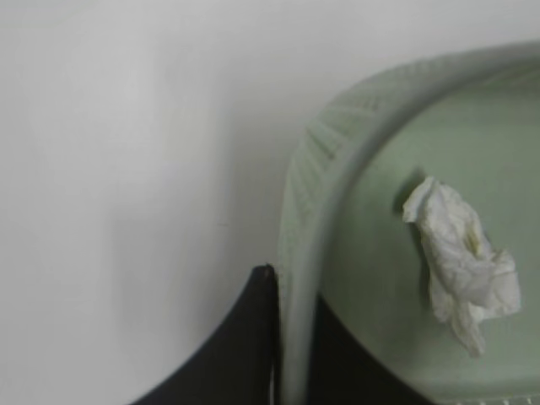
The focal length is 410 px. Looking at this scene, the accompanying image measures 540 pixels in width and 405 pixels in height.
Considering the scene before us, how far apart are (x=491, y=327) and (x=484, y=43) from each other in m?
0.117

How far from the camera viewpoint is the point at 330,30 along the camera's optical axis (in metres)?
0.162

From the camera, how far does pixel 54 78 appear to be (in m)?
0.159

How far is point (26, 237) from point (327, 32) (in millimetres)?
148

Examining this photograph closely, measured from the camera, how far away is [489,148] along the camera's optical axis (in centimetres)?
16.2

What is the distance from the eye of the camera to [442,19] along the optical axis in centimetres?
16.4

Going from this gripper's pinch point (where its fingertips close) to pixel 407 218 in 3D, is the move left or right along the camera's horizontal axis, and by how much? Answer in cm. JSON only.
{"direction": "right", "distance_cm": 5.0}

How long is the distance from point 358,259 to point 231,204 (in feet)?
0.186

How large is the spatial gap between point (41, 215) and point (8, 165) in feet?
0.075

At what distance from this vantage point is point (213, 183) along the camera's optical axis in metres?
0.173

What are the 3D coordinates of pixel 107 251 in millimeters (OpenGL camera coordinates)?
(-70, -25, -176)

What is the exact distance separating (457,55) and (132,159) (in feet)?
0.448

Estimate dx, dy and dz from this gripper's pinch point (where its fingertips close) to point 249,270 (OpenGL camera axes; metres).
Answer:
(-0.012, -0.003, -0.063)

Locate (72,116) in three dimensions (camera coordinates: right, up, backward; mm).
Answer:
(-78, 29, -163)

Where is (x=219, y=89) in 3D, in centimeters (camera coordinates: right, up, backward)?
(-2.1, 4.0, -16.4)

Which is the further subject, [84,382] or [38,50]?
[84,382]

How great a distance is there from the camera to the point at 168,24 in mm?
158

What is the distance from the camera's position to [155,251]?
0.178 m

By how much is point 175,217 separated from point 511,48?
0.152 m

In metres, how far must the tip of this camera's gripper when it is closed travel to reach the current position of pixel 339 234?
0.051

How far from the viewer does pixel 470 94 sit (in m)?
0.158

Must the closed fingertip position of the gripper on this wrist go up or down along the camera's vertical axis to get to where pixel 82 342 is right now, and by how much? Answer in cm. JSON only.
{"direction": "down", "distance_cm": 3.5}

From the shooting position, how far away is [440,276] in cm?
16.2
